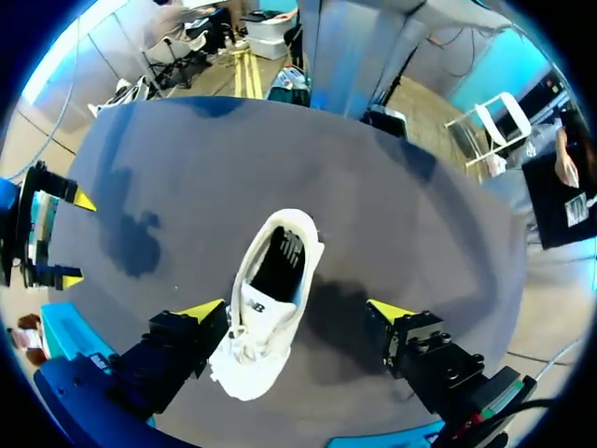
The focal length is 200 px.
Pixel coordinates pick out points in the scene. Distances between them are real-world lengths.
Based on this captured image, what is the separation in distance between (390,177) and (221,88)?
1.67 meters

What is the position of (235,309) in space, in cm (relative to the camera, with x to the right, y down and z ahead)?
(-6.6, 8.7, 19.2)

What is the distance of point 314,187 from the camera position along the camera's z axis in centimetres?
31.4

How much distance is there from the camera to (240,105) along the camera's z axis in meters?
0.34

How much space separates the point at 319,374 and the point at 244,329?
17.2cm

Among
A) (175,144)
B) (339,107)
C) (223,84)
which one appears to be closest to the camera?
(175,144)

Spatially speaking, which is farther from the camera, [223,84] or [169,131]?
[223,84]

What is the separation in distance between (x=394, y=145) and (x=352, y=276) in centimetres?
26.9

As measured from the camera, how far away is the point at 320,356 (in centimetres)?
26.5

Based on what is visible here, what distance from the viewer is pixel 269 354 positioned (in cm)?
20.2

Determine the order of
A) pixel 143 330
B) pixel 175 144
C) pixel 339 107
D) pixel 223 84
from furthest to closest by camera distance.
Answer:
pixel 223 84
pixel 339 107
pixel 175 144
pixel 143 330

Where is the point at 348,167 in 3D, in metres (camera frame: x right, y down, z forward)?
(0.089, -0.106, 0.323)

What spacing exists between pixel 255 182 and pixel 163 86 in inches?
83.26

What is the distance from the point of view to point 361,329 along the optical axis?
0.28 metres

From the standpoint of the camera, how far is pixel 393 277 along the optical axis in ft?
0.95

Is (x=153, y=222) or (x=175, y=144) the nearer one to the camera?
(x=153, y=222)

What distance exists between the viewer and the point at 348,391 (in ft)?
0.82

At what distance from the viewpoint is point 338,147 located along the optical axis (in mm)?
330

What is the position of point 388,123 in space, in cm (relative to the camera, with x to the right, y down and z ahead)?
(48.4, -55.5, 85.7)

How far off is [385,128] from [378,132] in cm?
67.9

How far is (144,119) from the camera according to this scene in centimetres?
34.2

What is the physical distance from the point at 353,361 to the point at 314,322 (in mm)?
102

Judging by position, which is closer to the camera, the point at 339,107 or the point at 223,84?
the point at 339,107
